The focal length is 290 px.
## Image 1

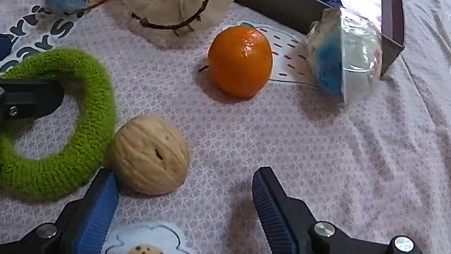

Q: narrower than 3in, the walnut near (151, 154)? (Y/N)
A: Y
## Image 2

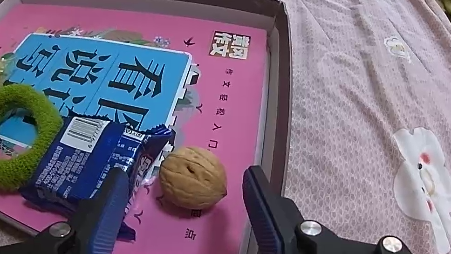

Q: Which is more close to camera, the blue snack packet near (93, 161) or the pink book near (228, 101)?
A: the blue snack packet
